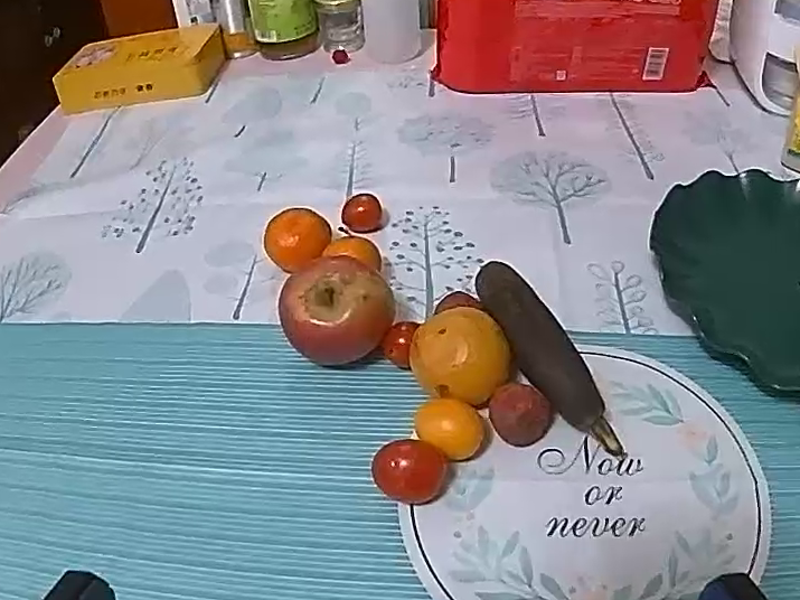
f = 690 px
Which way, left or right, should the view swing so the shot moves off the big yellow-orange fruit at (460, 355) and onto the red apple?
Left
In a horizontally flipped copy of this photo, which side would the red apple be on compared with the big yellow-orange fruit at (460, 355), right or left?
Right
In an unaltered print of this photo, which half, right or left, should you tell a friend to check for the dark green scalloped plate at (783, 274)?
Right
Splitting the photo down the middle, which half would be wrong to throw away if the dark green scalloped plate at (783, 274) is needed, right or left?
Right
